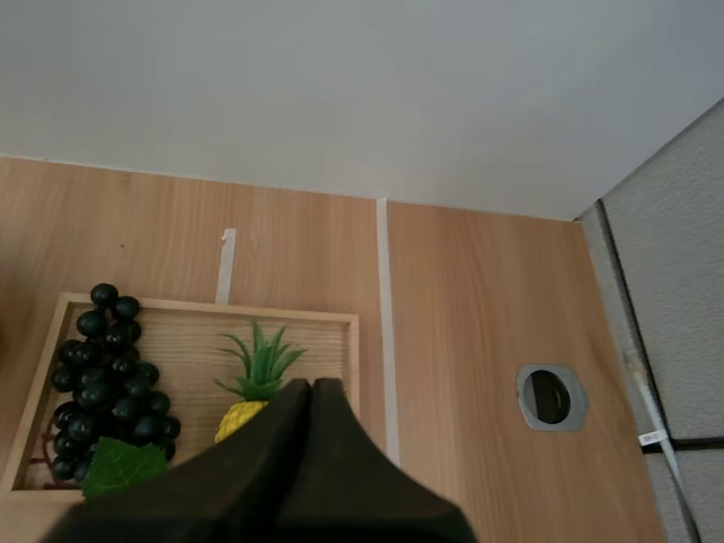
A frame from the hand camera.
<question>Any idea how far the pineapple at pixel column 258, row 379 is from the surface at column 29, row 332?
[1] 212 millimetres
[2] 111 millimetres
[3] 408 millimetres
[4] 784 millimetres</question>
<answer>[1]</answer>
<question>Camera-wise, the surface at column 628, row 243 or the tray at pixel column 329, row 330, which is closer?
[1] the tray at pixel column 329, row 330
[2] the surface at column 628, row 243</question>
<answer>[1]</answer>
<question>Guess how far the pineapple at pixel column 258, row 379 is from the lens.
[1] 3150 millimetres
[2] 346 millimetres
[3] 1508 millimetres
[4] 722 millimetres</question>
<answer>[2]</answer>
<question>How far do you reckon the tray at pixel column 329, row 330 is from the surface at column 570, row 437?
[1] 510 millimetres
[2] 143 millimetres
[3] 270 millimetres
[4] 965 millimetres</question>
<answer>[3]</answer>
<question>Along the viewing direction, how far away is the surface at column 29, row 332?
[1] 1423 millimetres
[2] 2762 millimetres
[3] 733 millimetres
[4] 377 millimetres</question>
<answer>[4]</answer>
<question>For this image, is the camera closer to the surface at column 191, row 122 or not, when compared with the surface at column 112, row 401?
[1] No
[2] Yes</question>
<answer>[1]</answer>
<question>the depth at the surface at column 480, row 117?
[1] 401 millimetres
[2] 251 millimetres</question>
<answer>[1]</answer>
